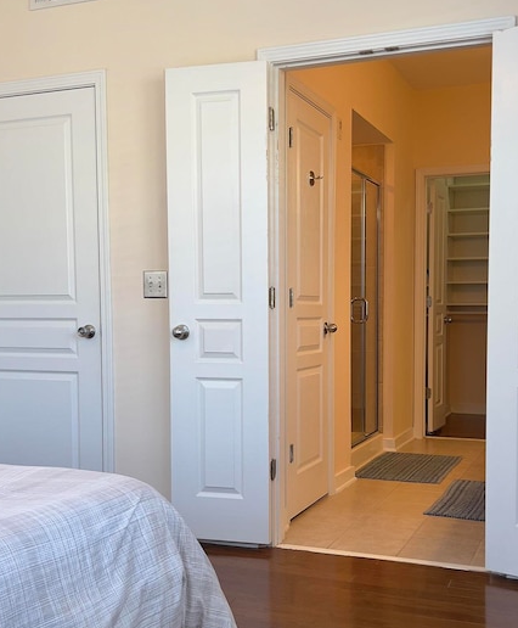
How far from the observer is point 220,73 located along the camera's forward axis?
10.7 ft

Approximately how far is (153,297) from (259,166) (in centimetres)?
84

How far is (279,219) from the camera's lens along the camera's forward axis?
3322 mm

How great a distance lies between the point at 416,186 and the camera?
6.14 metres

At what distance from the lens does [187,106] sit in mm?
3321

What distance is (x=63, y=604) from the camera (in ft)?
4.50

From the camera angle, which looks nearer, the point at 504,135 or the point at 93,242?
the point at 504,135

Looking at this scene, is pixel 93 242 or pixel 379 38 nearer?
pixel 379 38

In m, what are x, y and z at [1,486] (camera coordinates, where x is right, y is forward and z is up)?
(-0.56, 1.64, -0.37)

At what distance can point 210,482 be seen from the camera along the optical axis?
3.37 m

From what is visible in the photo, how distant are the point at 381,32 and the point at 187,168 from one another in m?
1.03

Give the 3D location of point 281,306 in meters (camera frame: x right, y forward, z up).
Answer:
(0.10, 3.38, 0.04)

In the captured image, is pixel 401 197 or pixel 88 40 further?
pixel 401 197

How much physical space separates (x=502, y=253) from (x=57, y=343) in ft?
7.33

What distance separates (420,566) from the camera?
304 centimetres

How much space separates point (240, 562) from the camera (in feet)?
10.3

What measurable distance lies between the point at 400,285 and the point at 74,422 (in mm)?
3004

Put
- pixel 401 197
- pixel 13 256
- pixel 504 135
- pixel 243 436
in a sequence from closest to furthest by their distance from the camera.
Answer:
pixel 504 135 < pixel 243 436 < pixel 13 256 < pixel 401 197

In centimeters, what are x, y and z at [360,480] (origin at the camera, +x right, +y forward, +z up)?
(64, 465, -105)

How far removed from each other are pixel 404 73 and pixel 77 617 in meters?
5.08

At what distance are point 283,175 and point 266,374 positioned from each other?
3.01 ft

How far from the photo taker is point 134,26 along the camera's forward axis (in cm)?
358

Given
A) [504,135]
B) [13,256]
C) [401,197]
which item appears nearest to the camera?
[504,135]
